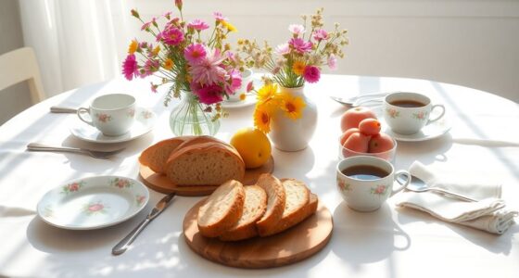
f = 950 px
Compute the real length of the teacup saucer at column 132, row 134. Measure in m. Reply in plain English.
The object referred to as the teacup saucer at column 132, row 134 is roughly 0.16 m long.
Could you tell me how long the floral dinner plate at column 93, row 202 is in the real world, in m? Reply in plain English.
The longest side of the floral dinner plate at column 93, row 202 is approximately 0.19 m.
